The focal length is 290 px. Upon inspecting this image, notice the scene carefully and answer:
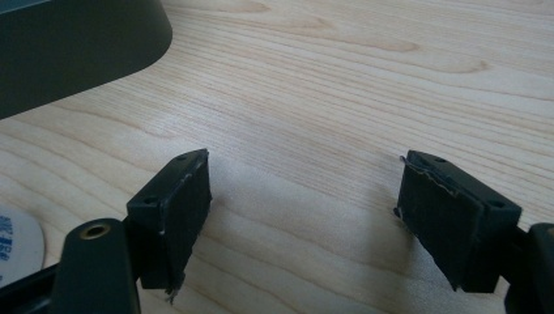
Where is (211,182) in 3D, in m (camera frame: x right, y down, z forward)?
(-0.025, 0.010, 0.110)

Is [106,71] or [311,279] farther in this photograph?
[106,71]

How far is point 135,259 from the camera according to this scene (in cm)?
6.3

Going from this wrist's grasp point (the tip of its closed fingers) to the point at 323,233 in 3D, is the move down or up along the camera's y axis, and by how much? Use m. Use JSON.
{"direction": "down", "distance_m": 0.020}

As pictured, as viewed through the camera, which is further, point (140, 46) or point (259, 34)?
point (259, 34)

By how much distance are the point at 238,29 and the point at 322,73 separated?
0.054 m

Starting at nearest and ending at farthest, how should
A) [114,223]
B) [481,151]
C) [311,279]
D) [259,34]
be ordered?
[114,223] → [311,279] → [481,151] → [259,34]

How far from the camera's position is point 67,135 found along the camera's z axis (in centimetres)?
12.0

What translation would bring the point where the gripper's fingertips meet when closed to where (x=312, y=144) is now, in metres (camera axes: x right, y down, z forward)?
(0.006, -0.012, 0.005)

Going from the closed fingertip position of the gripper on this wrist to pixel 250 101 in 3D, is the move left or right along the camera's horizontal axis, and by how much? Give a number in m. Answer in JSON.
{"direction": "left", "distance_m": 0.021}

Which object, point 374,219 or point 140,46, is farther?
point 140,46

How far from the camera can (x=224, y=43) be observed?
5.78 inches

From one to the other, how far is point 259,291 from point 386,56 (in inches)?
4.79

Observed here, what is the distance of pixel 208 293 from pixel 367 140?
8.3 centimetres

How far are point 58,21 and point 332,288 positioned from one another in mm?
134

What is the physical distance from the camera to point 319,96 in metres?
0.130

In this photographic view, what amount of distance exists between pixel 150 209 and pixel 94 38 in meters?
0.092

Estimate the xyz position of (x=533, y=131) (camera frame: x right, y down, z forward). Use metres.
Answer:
(0.109, -0.011, 0.119)

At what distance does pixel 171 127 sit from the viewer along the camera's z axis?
0.122m

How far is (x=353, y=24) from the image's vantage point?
0.504 ft

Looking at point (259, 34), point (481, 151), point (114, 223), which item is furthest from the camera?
point (259, 34)

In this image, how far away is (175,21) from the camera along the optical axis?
0.156 meters

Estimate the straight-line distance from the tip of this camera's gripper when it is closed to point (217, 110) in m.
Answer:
0.046

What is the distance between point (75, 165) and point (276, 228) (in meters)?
0.085

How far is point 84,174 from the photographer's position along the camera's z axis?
0.365 ft

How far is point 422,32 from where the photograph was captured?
150 mm

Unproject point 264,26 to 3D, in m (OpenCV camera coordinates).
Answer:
(-0.006, -0.070, 0.153)
